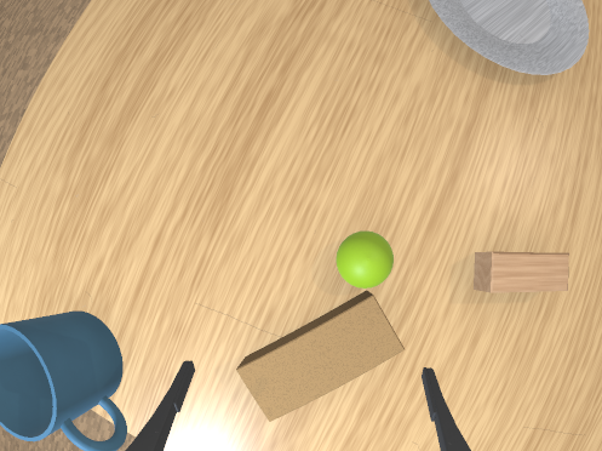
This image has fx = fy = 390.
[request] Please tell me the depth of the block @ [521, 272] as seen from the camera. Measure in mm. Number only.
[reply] 245
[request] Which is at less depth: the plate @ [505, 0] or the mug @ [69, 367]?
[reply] mug
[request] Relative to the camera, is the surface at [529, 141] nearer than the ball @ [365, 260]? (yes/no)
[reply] No.
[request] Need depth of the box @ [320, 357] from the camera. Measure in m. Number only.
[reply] 0.245
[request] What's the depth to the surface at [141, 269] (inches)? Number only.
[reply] 11.5
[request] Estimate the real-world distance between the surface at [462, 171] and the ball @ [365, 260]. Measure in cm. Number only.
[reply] 11.5
